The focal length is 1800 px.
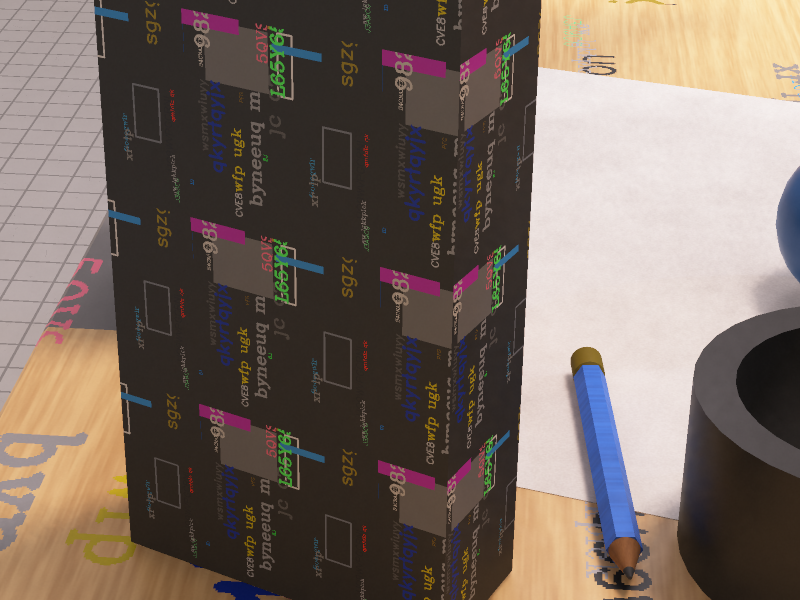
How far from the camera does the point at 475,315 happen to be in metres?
0.404

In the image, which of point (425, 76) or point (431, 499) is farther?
point (431, 499)

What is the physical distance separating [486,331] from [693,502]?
0.279 feet

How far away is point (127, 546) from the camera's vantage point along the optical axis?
47.5cm

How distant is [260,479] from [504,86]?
11.9 cm

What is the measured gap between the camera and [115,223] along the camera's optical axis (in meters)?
0.431

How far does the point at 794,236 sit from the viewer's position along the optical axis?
57.8 cm

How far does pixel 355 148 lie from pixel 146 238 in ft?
0.221

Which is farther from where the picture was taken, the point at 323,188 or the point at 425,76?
the point at 323,188

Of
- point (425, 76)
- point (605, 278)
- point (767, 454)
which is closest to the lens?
point (425, 76)

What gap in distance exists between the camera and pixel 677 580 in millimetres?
465

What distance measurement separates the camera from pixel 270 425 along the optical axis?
433mm

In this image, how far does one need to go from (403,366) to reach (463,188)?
4.7 centimetres

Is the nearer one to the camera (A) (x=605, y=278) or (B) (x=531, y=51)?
(B) (x=531, y=51)

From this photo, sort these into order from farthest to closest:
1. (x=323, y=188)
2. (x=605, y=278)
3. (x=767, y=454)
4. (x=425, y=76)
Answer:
1. (x=605, y=278)
2. (x=767, y=454)
3. (x=323, y=188)
4. (x=425, y=76)

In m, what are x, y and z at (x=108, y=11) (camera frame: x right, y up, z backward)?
(-0.065, 0.065, -0.405)

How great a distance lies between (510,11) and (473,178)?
0.118 ft

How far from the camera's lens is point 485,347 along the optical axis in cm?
41.4

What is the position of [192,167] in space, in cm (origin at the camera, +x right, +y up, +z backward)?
(-4.7, 3.0, -41.2)

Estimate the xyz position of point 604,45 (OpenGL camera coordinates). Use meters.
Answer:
(0.093, 0.116, -0.821)

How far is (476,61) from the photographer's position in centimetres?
37.2

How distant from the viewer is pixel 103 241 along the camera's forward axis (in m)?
0.636

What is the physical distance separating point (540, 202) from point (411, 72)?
30.1cm
